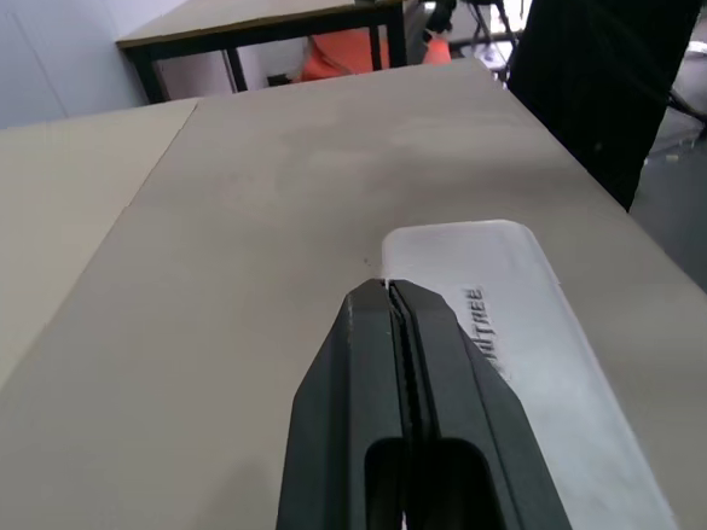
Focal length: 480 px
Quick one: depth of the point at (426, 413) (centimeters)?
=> Approximately 6.3 centimeters.
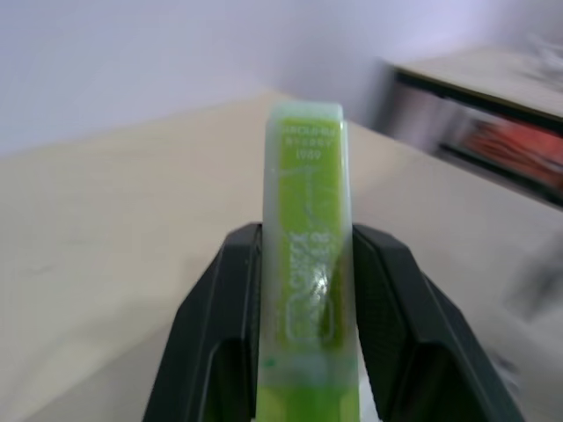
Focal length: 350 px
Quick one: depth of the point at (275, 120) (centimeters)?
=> Approximately 10.5 centimeters.
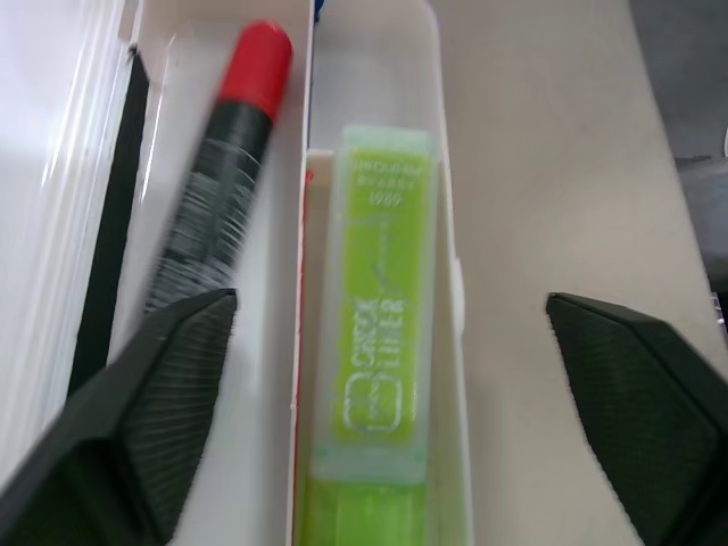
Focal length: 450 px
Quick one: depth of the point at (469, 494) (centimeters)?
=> Approximately 10.4 centimeters.
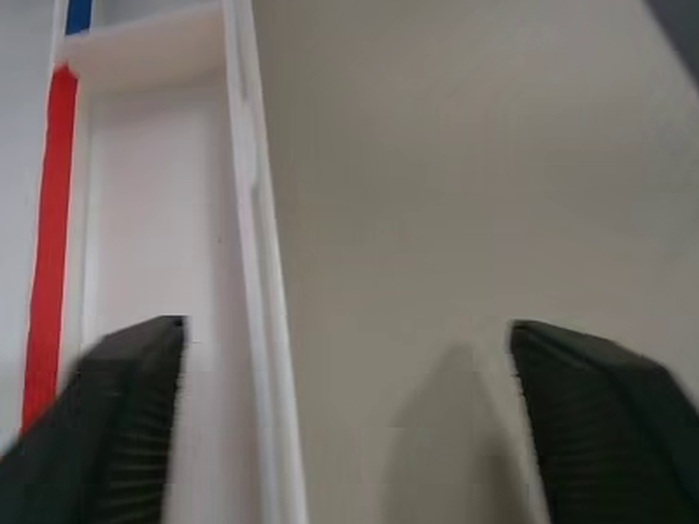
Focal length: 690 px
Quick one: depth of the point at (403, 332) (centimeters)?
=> Approximately 11.5 centimeters.
